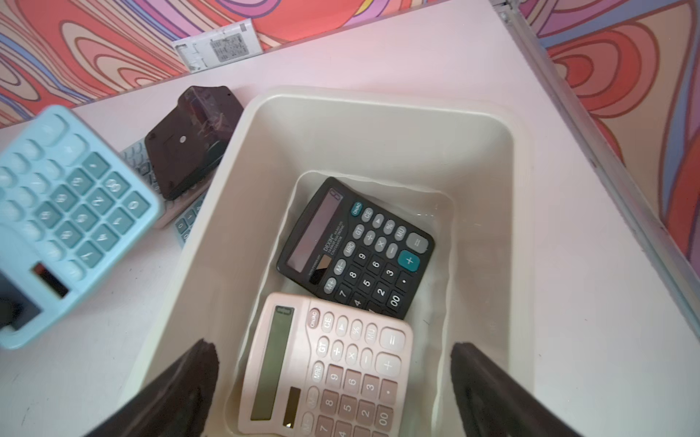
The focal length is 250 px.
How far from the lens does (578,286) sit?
0.253m

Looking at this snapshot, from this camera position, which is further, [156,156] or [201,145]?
[156,156]

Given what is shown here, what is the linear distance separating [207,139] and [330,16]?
0.332 meters

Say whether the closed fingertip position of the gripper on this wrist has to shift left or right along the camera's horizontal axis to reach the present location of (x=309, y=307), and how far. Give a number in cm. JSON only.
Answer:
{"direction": "left", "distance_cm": 2.9}

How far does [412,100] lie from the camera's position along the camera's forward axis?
185mm

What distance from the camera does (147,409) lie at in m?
0.064

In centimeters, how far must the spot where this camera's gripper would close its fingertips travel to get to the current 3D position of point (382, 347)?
15.2

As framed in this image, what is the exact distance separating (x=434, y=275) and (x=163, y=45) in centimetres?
58.7

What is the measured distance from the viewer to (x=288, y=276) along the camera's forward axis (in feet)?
0.870

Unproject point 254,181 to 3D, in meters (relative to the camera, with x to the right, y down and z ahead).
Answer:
(-0.078, -0.032, 0.228)

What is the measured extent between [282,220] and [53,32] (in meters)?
0.517

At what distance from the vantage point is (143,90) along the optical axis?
474 mm

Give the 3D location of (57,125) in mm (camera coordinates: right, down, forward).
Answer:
(-244, -75, 212)

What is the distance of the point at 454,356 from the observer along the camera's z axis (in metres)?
0.095

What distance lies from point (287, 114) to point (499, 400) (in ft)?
0.751

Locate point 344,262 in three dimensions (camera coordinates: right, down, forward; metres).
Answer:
(0.007, 0.045, 0.268)

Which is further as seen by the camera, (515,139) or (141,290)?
(141,290)

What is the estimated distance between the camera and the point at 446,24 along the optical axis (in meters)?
0.409

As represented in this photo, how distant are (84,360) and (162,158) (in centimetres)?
25.6

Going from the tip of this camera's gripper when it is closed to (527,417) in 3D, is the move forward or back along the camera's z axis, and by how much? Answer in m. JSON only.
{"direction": "back", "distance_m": 0.035}

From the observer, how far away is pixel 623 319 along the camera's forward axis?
0.780 feet

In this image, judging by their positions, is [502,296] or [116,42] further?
[116,42]

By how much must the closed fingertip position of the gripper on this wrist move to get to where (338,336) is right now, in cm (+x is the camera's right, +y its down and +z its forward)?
(0.0, 5.5, 13.9)

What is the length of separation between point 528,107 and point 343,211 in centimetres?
28.8

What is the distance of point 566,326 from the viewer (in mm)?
243

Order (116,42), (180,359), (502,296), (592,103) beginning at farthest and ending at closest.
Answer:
(116,42)
(592,103)
(502,296)
(180,359)

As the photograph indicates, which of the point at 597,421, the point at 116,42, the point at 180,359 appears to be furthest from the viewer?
the point at 116,42
